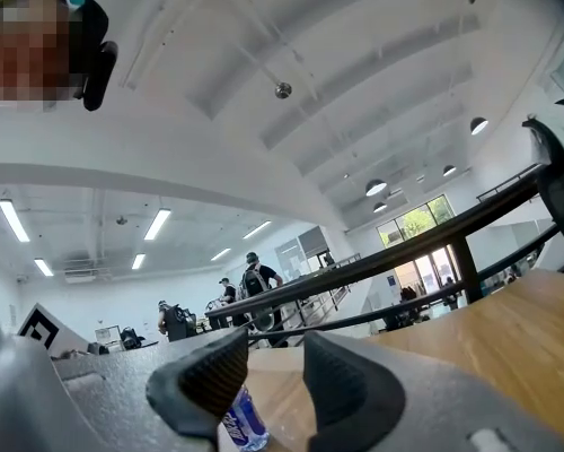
Q: depth check: point (284, 269) vs point (156, 142), which is farther
A: point (284, 269)
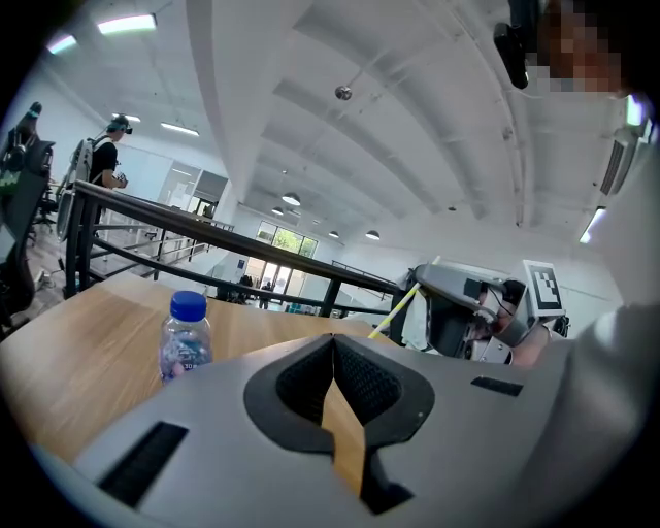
Q: depth check: point (444, 157) vs point (200, 189), which is farther
A: point (200, 189)
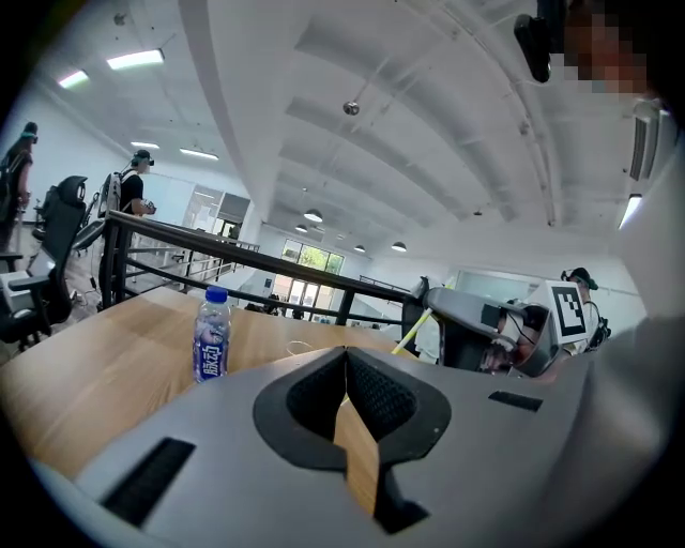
Q: depth check: point (315, 140) vs point (319, 184), which is farther
A: point (319, 184)
